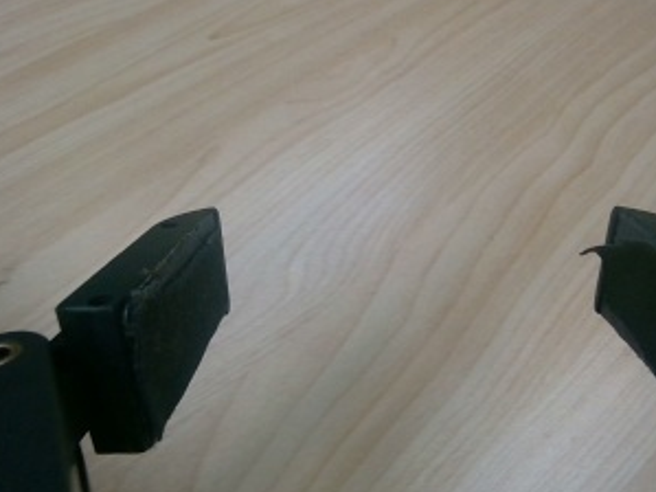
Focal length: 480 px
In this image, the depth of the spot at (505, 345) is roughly 0.192 meters.
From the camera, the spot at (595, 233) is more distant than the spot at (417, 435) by 0.037 meters.
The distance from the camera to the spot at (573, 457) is 0.173 meters.
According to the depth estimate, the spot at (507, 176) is 0.229 meters from the camera.
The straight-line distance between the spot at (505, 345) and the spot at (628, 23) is 0.238 meters.
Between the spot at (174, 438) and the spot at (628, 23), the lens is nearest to the spot at (174, 438).
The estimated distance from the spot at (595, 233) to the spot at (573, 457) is 0.102 meters.
